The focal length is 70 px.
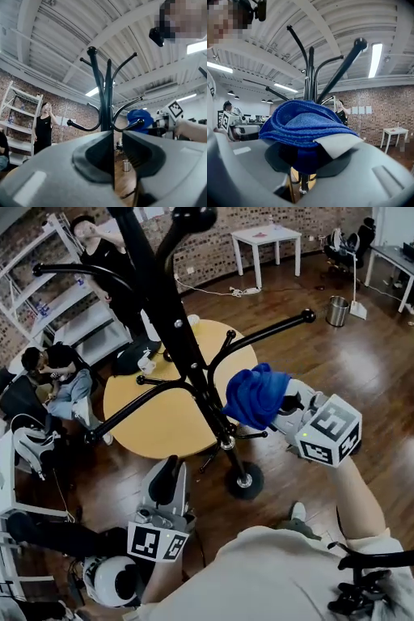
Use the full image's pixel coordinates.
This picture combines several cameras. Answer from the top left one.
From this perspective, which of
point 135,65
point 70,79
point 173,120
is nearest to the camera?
point 173,120

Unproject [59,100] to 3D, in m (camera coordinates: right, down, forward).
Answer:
(-1.543, -0.093, 2.294)

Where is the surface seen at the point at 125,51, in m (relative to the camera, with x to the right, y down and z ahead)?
(0.462, -1.129, 1.212)

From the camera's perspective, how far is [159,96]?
7.905ft

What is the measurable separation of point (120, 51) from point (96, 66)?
1.564m

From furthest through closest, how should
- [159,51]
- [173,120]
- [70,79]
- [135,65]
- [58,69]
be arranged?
[70,79] → [58,69] → [135,65] → [159,51] → [173,120]

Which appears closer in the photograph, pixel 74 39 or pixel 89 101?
pixel 74 39

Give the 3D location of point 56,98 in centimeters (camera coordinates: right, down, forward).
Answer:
(-162.7, -13.5, 221.8)

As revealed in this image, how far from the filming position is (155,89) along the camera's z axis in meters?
2.116

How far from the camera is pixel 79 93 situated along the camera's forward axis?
2.451 metres

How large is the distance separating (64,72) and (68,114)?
1414 millimetres

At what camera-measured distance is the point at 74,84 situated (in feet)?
8.431

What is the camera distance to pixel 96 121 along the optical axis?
10.468 ft

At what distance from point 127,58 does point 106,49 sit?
0.525 meters

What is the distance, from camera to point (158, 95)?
7.554ft

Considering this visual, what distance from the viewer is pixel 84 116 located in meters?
2.837

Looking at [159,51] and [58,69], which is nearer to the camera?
[159,51]

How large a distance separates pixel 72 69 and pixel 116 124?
146.14 inches

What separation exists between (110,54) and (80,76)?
4.021 feet

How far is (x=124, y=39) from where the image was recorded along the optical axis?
0.959 metres

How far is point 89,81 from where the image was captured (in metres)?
2.359

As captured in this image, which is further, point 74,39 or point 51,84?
point 51,84

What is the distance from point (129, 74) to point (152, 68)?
0.709 m
